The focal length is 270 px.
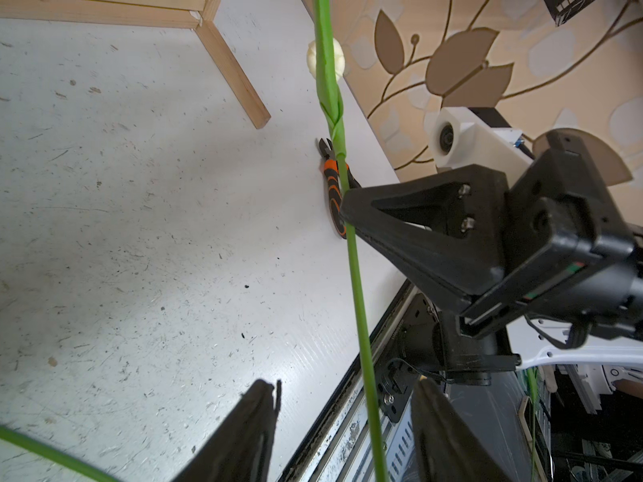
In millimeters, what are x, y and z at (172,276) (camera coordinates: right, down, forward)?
(-133, 31, 256)

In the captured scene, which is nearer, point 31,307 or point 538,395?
point 31,307

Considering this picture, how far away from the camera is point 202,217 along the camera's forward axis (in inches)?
11.33

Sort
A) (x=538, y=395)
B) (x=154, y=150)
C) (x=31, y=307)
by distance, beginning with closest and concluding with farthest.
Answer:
(x=31, y=307) → (x=154, y=150) → (x=538, y=395)

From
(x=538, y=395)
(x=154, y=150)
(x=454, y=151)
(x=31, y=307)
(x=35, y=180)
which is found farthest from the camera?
(x=538, y=395)

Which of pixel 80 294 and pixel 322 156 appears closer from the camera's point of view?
pixel 80 294

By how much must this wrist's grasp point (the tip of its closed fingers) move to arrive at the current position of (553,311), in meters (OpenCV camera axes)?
(0.103, -0.018, 0.025)

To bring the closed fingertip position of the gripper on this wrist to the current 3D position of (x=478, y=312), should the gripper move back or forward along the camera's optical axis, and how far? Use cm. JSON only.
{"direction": "forward", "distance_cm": 3.5}

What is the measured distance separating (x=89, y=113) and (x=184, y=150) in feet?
0.24

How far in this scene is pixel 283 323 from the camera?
305 millimetres

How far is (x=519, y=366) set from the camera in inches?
10.87

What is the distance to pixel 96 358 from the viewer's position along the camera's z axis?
21.2 cm

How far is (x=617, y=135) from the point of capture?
38.4cm

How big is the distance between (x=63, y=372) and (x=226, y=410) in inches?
4.66

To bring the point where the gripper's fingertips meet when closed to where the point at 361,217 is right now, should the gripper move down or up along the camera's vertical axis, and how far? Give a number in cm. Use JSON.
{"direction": "up", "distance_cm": 6.1}

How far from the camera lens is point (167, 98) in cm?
30.4

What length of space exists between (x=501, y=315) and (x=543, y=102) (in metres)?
0.49

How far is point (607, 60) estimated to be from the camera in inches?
14.21

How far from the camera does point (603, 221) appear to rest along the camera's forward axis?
86 mm

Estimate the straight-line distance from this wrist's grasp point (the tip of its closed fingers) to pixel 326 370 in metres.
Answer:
0.24

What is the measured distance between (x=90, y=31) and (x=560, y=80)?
0.62 metres

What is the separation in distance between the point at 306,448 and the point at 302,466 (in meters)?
0.01

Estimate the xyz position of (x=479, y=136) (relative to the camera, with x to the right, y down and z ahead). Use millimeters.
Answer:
(101, -62, 163)

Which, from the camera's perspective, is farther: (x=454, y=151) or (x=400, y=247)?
(x=454, y=151)

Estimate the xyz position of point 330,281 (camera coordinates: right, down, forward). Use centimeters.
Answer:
(1.4, 5.2, 36.3)

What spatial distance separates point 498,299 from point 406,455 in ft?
1.10

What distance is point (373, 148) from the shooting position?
1.728ft
